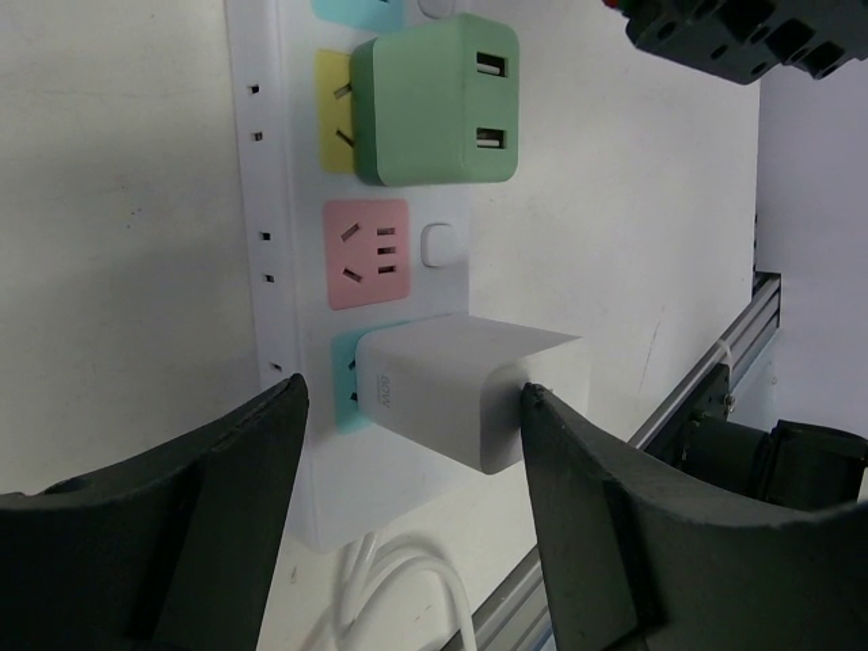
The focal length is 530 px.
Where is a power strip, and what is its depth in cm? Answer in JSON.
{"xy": [362, 475], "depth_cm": 18.4}
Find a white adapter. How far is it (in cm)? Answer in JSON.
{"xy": [441, 380], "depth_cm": 14.6}
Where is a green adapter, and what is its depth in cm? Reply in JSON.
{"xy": [436, 84], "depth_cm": 13.5}
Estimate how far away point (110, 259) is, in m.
0.147
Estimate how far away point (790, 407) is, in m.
0.691
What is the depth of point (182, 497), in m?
0.077
